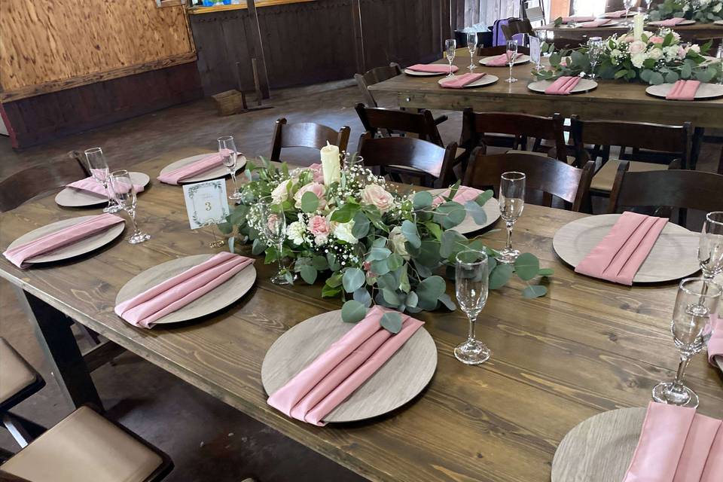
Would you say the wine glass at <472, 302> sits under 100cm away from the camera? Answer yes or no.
No
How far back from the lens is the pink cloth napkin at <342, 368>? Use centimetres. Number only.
141
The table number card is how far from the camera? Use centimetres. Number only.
197
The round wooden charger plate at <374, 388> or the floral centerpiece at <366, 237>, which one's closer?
round wooden charger plate
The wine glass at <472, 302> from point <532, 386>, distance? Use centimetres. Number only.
19
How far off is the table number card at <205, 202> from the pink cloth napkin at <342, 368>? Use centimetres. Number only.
76
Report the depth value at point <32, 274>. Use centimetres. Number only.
198
